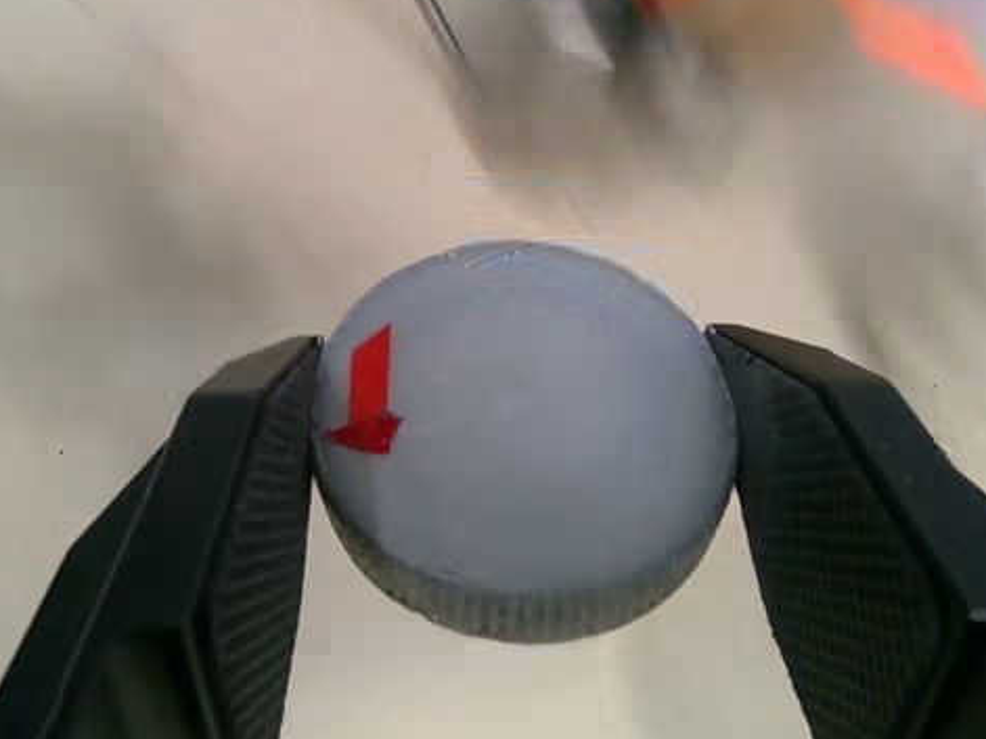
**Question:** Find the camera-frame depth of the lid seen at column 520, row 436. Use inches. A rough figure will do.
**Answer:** 3 in.

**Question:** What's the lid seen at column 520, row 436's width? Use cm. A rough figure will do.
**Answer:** 5 cm.

